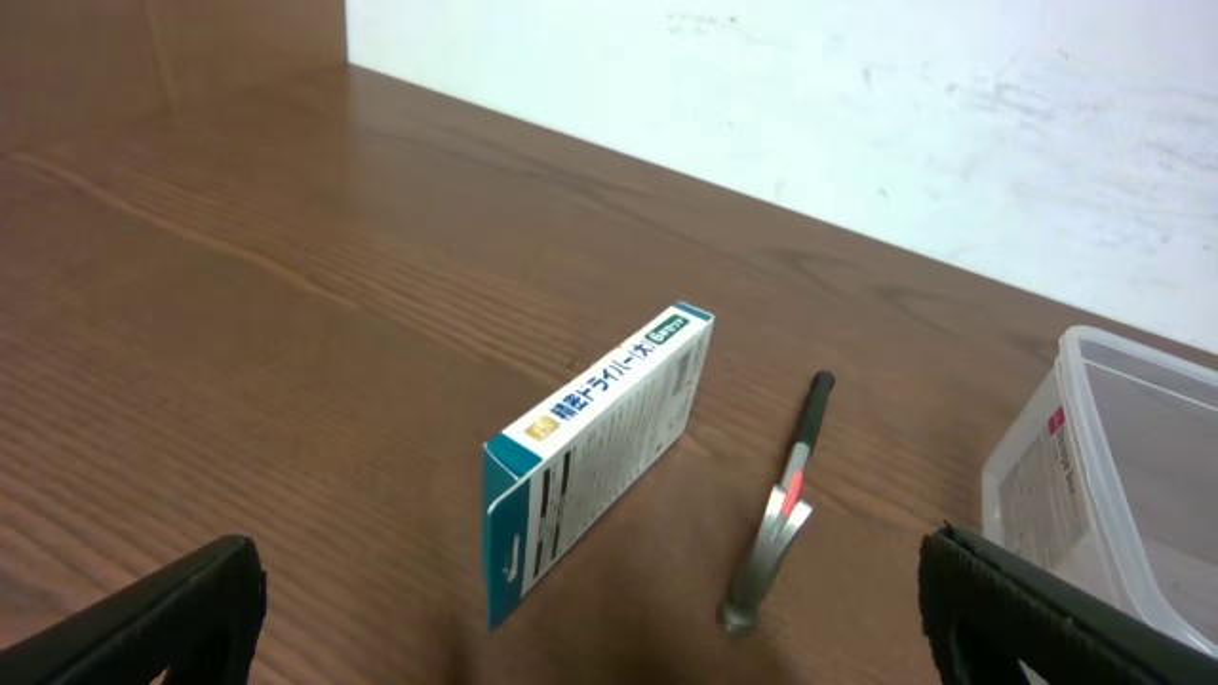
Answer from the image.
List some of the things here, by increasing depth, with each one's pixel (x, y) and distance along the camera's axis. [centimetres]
white screwdriver set box: [554, 470], 21.7 cm
clear plastic container: [1106, 480], 22.0 cm

